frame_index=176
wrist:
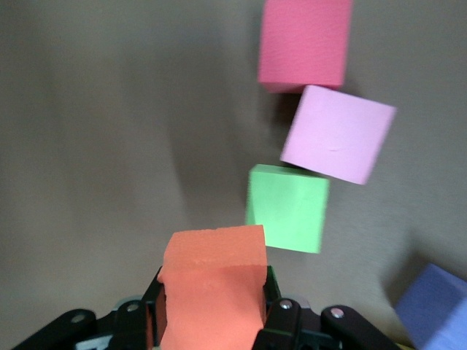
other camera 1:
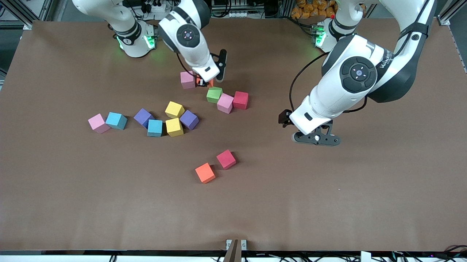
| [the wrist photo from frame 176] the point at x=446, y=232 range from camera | 25.1 centimetres |
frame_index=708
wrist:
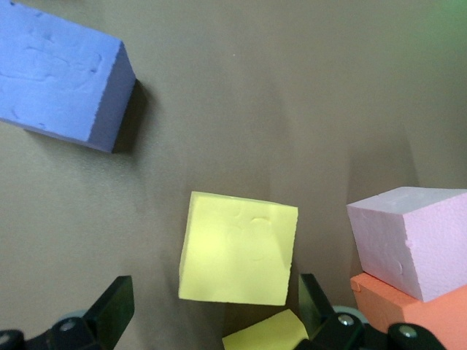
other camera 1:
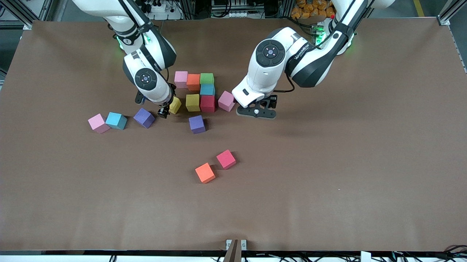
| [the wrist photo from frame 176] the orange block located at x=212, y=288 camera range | 13.3 centimetres |
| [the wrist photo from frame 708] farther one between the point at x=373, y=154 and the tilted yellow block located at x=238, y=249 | the point at x=373, y=154 |
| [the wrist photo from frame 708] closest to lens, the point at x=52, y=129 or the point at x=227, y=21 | the point at x=52, y=129 |
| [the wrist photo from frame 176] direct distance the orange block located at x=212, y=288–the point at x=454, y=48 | 27.3 centimetres |
